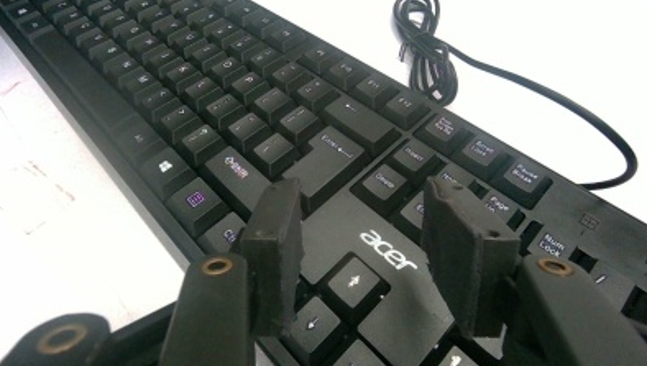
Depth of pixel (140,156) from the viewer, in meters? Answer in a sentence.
Measured from the camera, pixel (140,156) is 0.158 meters away.
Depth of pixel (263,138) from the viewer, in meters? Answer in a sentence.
Measured from the camera, pixel (263,138) is 0.161 meters away.
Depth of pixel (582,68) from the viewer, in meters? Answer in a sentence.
Measured from the camera, pixel (582,68) is 0.214 meters away.
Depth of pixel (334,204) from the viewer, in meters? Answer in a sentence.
Measured from the camera, pixel (334,204) is 0.140 meters away.
